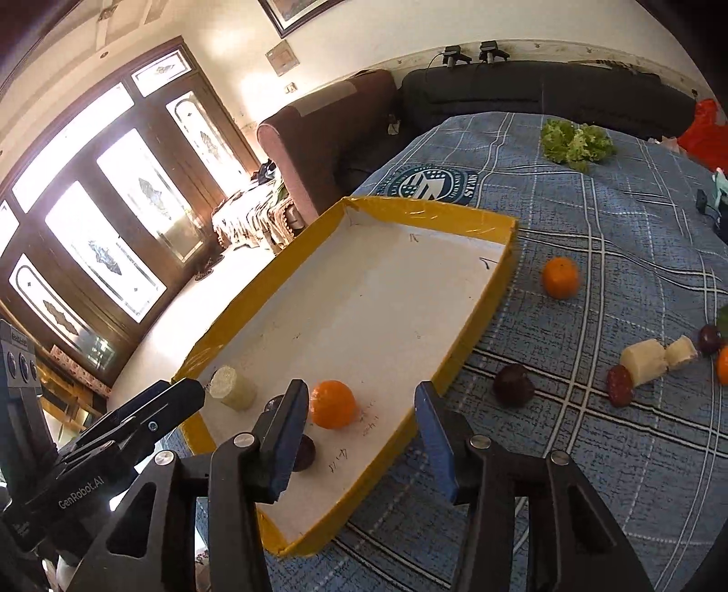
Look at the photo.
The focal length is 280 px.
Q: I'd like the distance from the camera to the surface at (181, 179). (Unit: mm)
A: 2227 mm
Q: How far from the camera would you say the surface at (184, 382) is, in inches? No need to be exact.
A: 5 in
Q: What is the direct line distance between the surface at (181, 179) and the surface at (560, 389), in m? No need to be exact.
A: 3.23 m
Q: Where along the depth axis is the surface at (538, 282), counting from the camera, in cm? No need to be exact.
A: 21 cm
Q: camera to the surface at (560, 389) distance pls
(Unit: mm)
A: 150 mm
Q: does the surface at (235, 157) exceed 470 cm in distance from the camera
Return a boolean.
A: false
